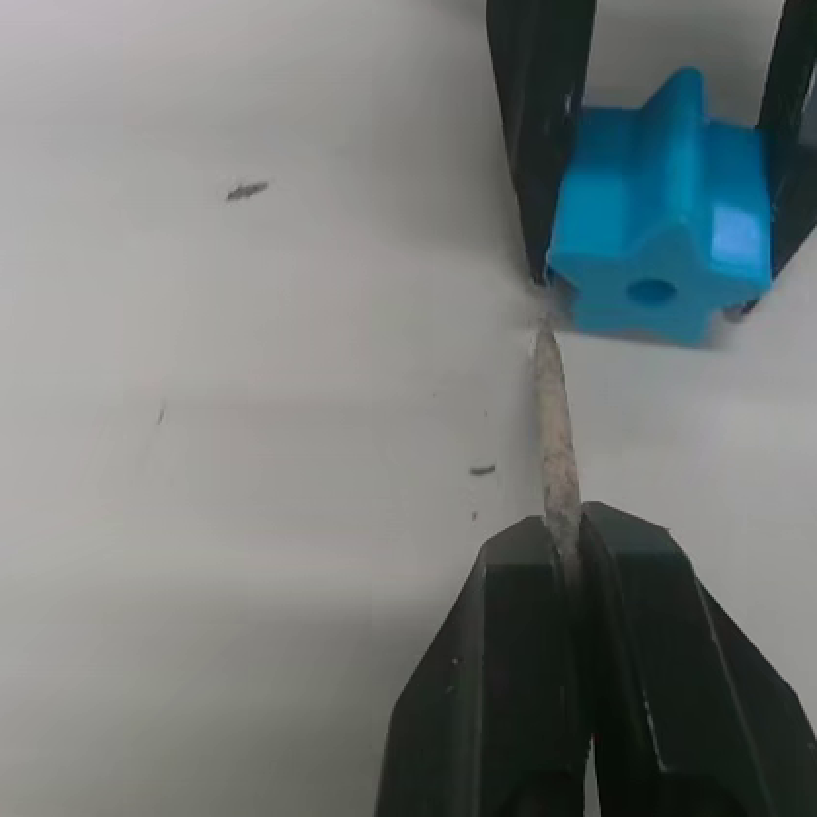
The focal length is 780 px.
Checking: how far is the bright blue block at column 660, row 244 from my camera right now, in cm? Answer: 10.8 cm
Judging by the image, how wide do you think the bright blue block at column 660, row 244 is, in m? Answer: 0.031 m
